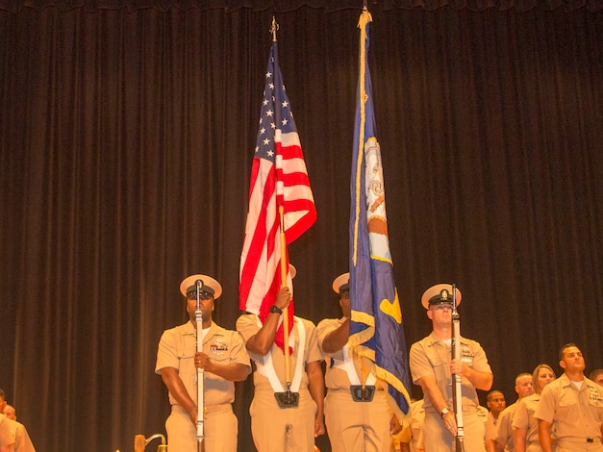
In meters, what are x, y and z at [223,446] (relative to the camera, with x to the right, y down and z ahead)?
(-0.50, 1.40, 5.71)

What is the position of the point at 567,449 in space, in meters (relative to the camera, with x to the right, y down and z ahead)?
(2.03, 1.71, 7.11)

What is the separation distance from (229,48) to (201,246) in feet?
8.06

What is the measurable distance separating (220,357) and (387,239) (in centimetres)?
137

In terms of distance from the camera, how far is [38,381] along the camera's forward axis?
361 inches

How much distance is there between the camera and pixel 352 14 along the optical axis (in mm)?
10803

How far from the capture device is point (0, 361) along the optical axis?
9.23 metres

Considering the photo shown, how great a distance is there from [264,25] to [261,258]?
16.6 feet

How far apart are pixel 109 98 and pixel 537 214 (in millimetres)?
5053

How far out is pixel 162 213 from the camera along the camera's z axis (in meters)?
9.89

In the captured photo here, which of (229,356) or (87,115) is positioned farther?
(87,115)

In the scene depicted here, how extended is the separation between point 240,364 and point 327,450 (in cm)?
375

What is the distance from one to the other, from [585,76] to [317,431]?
670 centimetres

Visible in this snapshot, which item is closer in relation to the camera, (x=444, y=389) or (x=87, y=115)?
(x=444, y=389)

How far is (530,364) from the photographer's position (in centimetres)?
993

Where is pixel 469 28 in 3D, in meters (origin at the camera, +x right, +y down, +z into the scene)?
(2.01, -2.37, 11.01)

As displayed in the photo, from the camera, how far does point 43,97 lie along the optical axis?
10.2 metres

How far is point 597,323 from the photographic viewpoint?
10.1m

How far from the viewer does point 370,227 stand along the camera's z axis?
6169 millimetres

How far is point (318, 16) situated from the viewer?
1075 cm

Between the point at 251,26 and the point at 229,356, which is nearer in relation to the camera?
the point at 229,356
